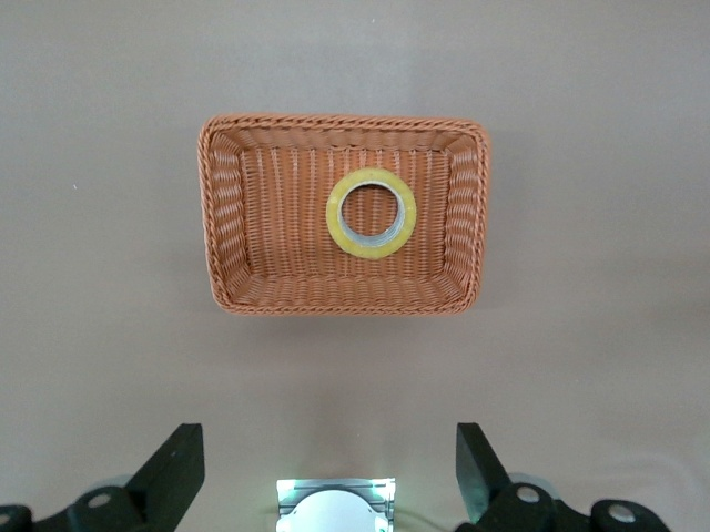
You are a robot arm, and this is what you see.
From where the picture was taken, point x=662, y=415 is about 69.7 centimeters away.
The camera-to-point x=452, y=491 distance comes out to 71.7 centimeters.
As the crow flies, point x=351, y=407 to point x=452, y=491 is 23.8 centimeters.
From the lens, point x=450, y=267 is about 59.4 centimeters away.
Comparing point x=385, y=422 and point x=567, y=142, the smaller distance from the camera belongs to point x=567, y=142.
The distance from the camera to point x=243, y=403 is 65.3 centimeters.
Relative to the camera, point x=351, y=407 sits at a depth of 66.4 centimeters.
